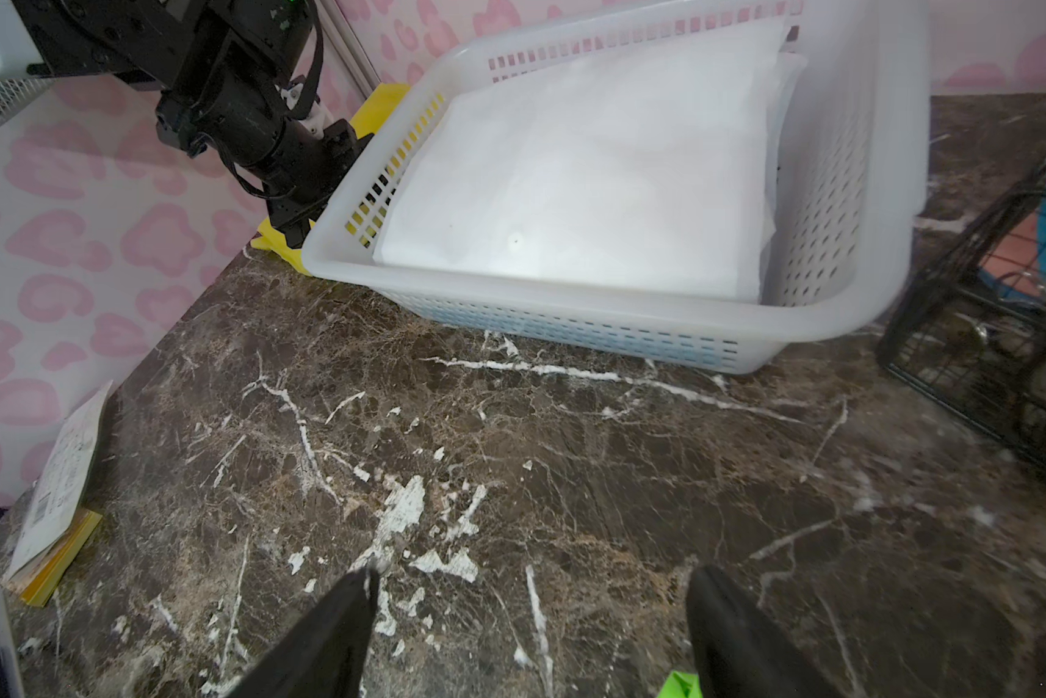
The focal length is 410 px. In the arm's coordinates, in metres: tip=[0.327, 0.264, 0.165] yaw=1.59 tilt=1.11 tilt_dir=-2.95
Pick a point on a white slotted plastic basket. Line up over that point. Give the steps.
White slotted plastic basket: at (854, 142)
Going straight down, the gripper lands at: (622, 640)
Error right in the image ≈ 0.154 m
Error up in the image ≈ 0.187 m
Image right, in the arm's axes = (cos(yaw), sin(yaw)) = (cos(1.59), sin(1.59)) = (-0.019, 1.000)
Image up, in the arm's axes = (-sin(yaw), cos(yaw)) = (-1.000, -0.019)
Move = error right × image right + error up × image up = 0.154 × (-0.019, 1.000) + 0.187 × (-1.000, -0.019) = (-0.190, 0.150) m
Target = tip + move = (0.327, 0.264) + (-0.190, 0.150) = (0.137, 0.414) m
Distance to move = √((-0.190)² + 0.150²) = 0.242 m
Lined up to begin with (within 0.02 m)? 0.242 ≥ 0.02, so no
